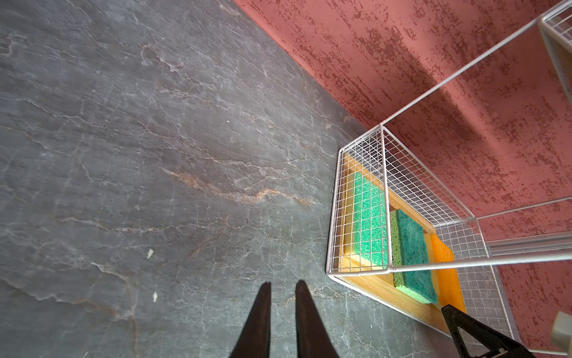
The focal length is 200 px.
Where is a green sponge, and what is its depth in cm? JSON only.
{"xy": [370, 230], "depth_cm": 26.5}
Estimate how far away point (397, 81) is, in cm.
39.1
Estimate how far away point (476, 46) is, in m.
0.32
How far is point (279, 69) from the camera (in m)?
0.34
